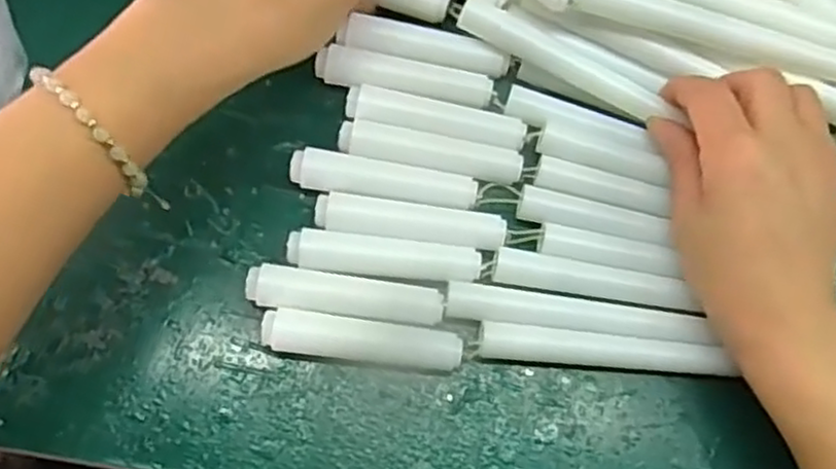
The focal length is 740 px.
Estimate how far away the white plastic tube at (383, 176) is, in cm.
35.4
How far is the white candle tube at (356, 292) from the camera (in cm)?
33.7
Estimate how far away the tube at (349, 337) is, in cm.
33.3
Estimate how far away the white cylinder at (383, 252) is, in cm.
34.2
